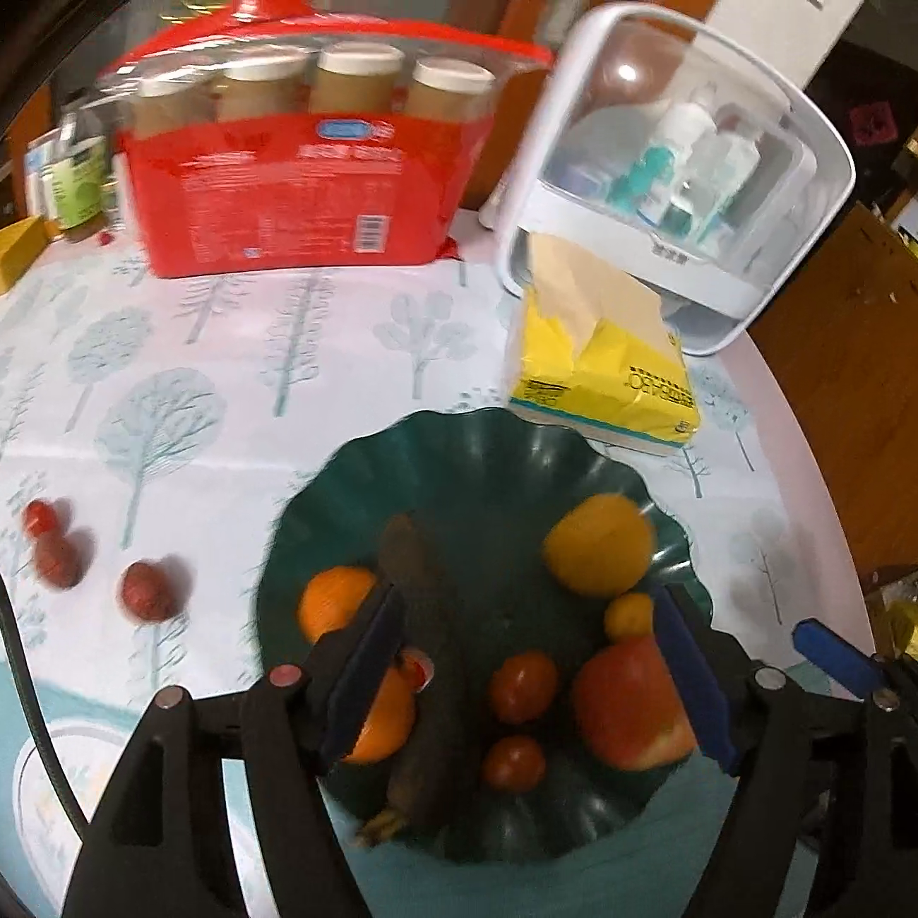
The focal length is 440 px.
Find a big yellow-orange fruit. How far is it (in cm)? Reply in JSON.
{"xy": [601, 543], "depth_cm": 20.5}
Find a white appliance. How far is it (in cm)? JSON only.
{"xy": [601, 135], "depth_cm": 29.2}
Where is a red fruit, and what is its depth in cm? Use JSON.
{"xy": [629, 712], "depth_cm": 16.0}
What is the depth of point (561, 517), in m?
0.255
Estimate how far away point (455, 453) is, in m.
0.243
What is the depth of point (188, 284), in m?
0.257
